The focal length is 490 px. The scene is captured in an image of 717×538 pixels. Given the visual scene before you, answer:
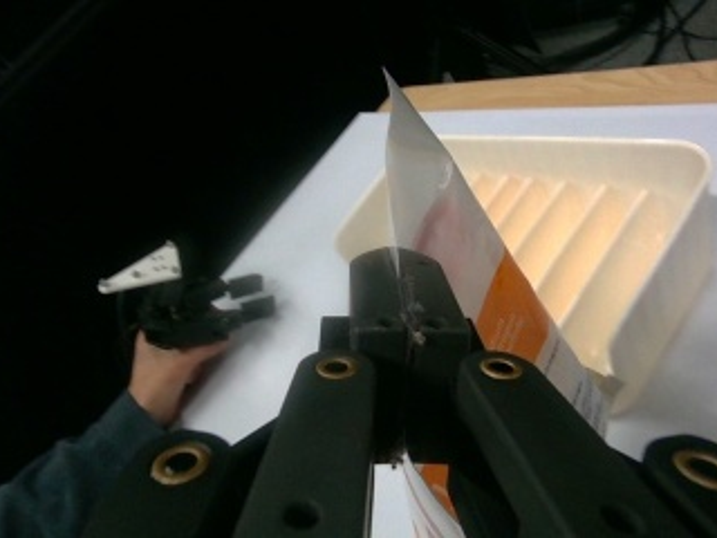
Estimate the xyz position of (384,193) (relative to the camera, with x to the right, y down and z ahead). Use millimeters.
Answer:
(22, -64, 418)

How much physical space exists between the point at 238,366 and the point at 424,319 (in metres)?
0.477

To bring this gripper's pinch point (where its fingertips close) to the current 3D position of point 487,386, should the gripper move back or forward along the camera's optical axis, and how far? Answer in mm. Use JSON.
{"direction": "back", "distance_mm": 43}

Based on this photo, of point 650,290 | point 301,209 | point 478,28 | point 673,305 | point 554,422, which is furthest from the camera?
point 478,28

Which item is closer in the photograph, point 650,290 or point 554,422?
point 554,422

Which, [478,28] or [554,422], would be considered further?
[478,28]

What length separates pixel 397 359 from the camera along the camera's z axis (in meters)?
0.082

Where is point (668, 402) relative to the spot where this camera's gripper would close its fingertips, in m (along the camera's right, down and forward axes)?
(0.170, 0.069, 0.166)

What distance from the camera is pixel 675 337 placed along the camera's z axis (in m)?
0.298

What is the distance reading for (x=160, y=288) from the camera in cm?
47.7

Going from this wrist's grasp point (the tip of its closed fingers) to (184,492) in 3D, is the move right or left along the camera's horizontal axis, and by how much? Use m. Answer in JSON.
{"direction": "left", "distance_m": 0.024}

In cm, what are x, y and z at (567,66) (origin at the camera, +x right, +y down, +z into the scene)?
(68.7, -66.7, 161.4)

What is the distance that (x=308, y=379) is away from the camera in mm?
70

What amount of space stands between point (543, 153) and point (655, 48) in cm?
145.5

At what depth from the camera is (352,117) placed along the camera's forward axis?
57.89 inches

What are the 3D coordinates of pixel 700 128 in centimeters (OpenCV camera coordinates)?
(26.4, -10.8, 38.2)

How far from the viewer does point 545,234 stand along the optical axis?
333mm

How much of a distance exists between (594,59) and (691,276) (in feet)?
5.142

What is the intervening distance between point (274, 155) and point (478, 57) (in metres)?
0.802

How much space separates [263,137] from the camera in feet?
4.307

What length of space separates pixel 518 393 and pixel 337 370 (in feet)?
0.086

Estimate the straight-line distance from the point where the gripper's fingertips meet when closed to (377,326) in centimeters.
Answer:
3.1

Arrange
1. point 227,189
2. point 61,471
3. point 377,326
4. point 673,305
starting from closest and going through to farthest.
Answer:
point 377,326 → point 673,305 → point 61,471 → point 227,189

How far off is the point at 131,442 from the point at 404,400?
1.627 ft

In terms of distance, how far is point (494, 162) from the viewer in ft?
1.231

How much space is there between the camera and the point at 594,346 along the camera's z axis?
28.9 centimetres

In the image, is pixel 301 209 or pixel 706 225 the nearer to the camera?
pixel 706 225
